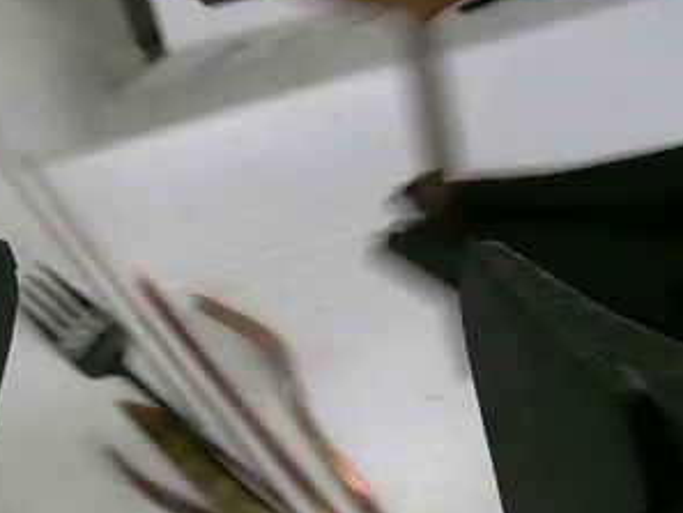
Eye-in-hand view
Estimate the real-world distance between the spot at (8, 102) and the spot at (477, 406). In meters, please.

0.272 m

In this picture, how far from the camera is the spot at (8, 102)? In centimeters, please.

38.0 cm

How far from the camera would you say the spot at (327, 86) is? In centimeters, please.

43.6 cm

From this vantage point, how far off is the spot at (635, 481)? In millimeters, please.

84 mm

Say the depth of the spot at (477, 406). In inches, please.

18.5 in

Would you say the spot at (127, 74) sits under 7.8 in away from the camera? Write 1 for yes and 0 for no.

0

